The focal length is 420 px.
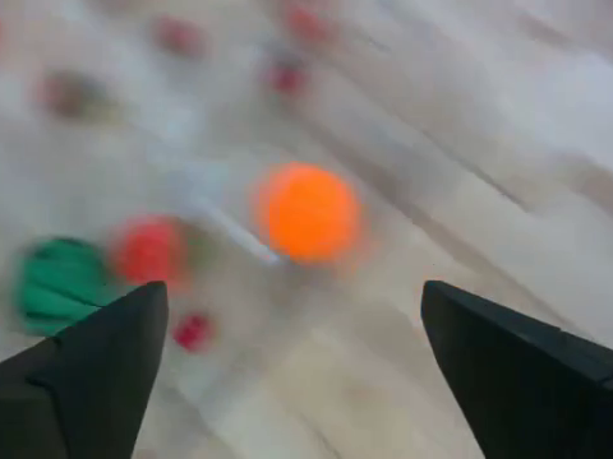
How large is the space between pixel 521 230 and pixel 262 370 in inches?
6.77

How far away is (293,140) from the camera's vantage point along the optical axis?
258 millimetres

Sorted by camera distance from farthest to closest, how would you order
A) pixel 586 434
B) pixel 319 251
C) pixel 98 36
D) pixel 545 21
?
1. pixel 98 36
2. pixel 545 21
3. pixel 319 251
4. pixel 586 434

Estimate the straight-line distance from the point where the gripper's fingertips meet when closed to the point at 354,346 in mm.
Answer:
153

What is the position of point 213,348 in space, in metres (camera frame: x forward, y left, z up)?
(0.261, 0.060, -0.077)

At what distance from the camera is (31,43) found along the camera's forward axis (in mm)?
284

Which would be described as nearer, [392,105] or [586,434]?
[586,434]

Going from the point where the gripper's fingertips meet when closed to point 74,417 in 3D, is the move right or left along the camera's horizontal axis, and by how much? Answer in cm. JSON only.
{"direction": "left", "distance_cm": 3.4}

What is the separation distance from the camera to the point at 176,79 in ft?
0.881

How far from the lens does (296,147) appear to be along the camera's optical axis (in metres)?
0.257

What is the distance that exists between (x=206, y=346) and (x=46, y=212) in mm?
151

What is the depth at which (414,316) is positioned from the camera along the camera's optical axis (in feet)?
0.810

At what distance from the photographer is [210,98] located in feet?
0.870

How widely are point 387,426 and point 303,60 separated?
0.227 meters

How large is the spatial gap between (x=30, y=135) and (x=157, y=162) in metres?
0.106

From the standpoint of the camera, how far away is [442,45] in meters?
0.248

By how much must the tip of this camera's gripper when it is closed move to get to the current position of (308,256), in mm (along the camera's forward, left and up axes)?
(100, -1, 4)

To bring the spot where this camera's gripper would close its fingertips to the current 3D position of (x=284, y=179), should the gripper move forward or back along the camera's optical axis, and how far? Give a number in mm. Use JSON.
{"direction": "forward", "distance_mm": 104}

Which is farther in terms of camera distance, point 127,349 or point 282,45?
point 282,45

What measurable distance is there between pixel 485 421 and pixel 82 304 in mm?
202

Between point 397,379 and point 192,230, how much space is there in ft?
0.511

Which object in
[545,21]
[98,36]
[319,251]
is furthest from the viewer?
[98,36]

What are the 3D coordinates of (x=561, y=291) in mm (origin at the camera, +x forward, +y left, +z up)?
(238, -138, -34)

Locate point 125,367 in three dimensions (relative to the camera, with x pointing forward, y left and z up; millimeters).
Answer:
(75, 34, -26)

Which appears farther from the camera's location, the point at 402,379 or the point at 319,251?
the point at 402,379

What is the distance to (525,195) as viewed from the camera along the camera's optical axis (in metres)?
0.241

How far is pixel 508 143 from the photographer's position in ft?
0.796
